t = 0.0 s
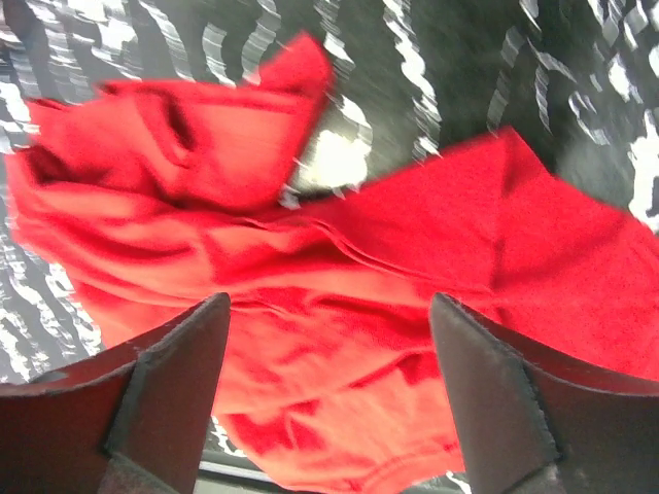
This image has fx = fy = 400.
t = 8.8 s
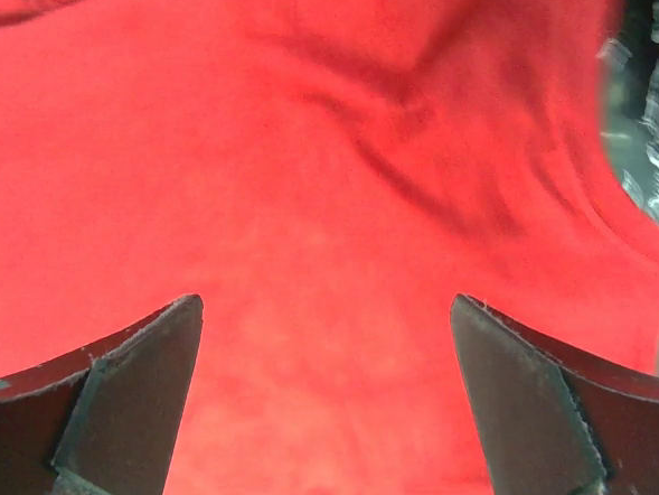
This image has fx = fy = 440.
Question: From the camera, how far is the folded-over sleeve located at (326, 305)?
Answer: About 12 in

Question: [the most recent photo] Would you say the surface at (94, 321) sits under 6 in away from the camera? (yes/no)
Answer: No

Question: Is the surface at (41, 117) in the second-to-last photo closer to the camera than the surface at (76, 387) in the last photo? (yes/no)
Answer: No

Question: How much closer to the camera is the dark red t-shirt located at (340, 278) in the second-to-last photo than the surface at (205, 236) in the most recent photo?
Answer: 3 in

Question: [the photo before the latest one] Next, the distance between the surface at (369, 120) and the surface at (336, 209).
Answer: About 2 in

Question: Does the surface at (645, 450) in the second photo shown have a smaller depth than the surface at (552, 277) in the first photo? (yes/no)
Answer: Yes

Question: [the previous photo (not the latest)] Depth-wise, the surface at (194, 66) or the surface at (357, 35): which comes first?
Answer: The surface at (357, 35)

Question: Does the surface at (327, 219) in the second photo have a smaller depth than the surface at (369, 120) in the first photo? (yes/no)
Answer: No

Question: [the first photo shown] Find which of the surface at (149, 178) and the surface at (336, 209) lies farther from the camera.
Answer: The surface at (149, 178)

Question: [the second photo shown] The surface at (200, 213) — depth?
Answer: About 11 in

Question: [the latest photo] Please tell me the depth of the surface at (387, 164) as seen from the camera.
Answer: About 10 in

